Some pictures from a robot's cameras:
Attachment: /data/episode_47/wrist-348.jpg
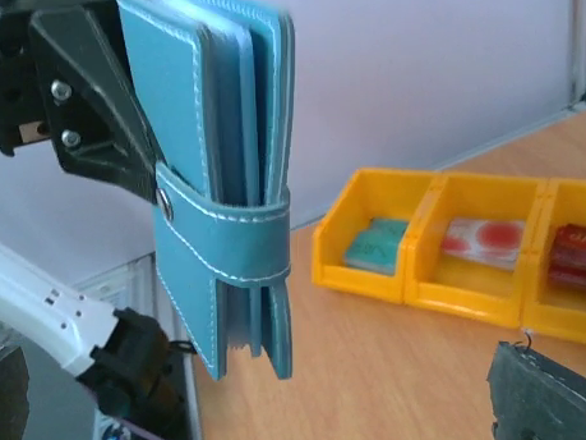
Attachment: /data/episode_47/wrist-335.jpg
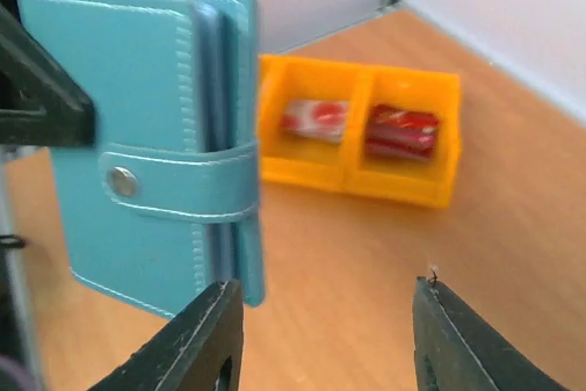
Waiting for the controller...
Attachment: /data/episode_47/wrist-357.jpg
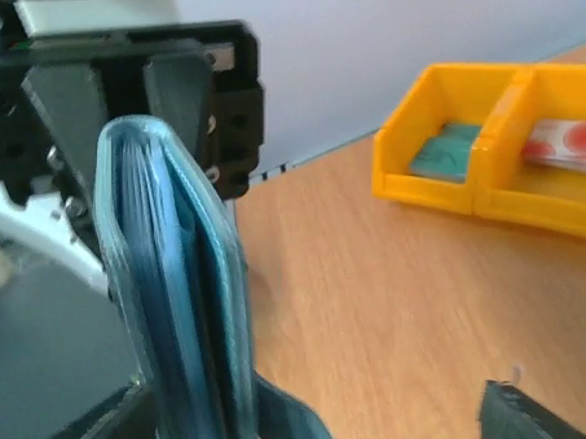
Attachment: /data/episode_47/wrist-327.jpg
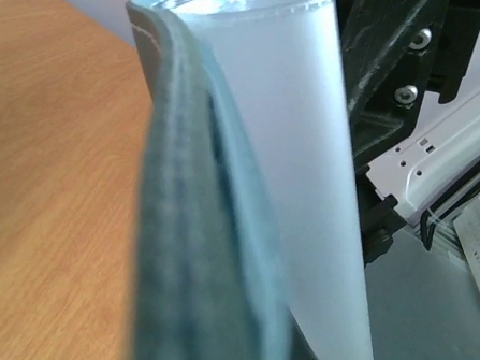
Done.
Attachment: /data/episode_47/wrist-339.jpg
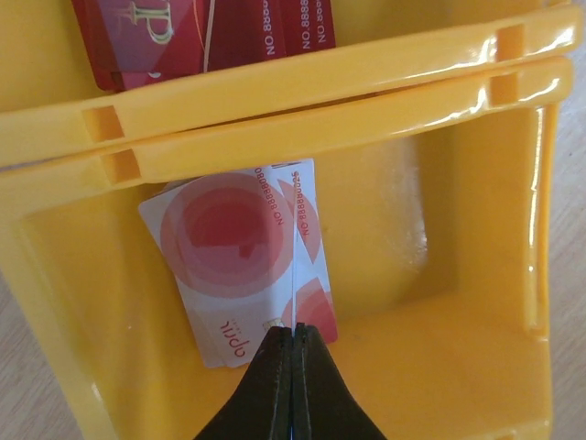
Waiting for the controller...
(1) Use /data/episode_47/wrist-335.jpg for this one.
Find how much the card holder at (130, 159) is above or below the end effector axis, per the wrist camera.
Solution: up 0.3 inches
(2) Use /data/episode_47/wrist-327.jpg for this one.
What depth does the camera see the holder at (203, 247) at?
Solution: 2.9 inches
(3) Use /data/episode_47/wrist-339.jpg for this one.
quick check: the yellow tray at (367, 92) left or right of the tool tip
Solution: right
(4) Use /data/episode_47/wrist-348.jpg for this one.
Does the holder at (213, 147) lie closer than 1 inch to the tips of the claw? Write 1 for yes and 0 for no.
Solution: 0
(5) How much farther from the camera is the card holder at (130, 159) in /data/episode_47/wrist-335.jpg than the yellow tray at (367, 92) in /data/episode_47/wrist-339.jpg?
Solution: 2.2 inches
